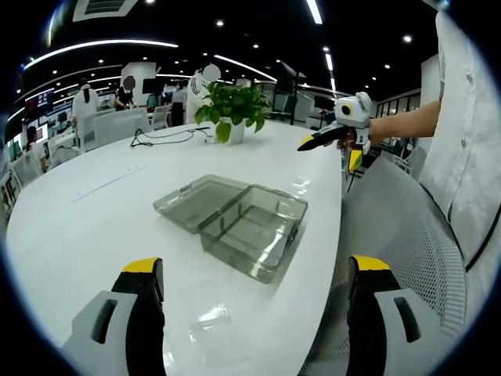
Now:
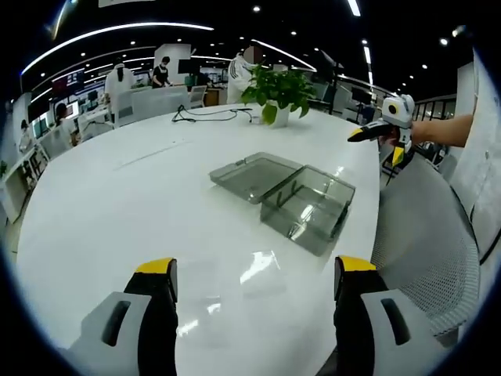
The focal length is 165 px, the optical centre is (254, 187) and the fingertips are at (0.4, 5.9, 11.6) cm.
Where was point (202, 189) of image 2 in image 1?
[148, 219]
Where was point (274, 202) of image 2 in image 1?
[214, 230]
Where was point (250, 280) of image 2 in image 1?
[194, 312]
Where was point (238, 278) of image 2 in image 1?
[182, 310]
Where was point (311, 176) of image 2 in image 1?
[259, 195]
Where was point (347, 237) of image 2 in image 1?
[302, 257]
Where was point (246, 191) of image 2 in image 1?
[187, 221]
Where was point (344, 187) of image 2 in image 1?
[296, 203]
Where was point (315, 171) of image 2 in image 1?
[263, 190]
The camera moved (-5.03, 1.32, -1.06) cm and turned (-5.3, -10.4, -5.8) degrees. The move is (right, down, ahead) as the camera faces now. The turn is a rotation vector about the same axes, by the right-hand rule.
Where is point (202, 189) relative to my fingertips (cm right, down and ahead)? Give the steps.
Match in image 1: (148, 219)
Lens distortion: too large to triangulate
Estimated depth ≈ 30.7 cm
Right of the camera ≈ -10.0 cm
Down from the camera ≈ 0.3 cm
From the fingertips = (right, down, depth) − fingertips = (-10.0, 0.3, 30.7) − (0.4, 5.9, 11.6) = (-10.4, -5.6, 19.1) cm
Between the fingers? no
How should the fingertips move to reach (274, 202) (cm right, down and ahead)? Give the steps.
Match in image 1: (214, 230)
Lens distortion: small
Without the rotation = (214, 230) rotated by (5.3, 10.4, 5.8) degrees = (242, 210)
Parallax in x = 242 − 274 = -32 px
Pixels from centre = 242 − 254 = -12 px
Depth = (focal length × move right − pixels from centre × move ahead) ÷ parallax = (165 × (-5.03) − (-12) × (-1.06)) ÷ (-32) = (-829.95 − 12.72) ÷ (-32) = -842.67 ÷ (-32) = 26.3 cm
Right of the camera = (x − centre x) × depth ÷ focal length = (274 − 254) × 26.3 ÷ 165 = 3.2 cm
Down from the camera = (y − centre y) × depth ÷ focal length = (202 − 187) × 26.3 ÷ 165 = 2.4 cm
From the fingertips = (right, down, depth) − fingertips = (3.2, 2.4, 26.3) − (0.4, 5.9, 11.6) = (2.8, -3.5, 14.7) cm
Between the fingers? no
